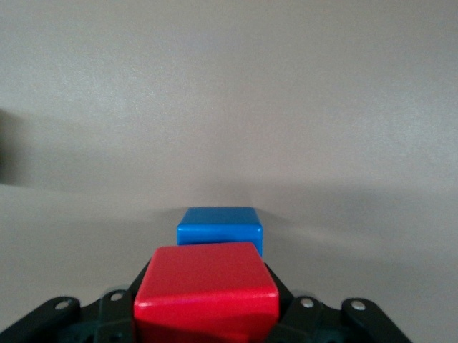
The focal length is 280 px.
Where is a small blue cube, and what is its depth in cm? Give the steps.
Position in the image: (220, 229)
Endpoints: (180, 221), (262, 233)
Apparent span = sqrt((262 - 180)**2 + (233 - 221)**2) = 83 px
Real span ~ 5.0 cm
Depth = focal length * real span / apparent span = 280 * 5.0 / 83 = 16.9 cm
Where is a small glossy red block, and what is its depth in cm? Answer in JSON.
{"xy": [206, 293], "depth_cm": 10.1}
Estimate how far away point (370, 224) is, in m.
0.208
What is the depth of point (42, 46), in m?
0.197
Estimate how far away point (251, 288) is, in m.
0.105
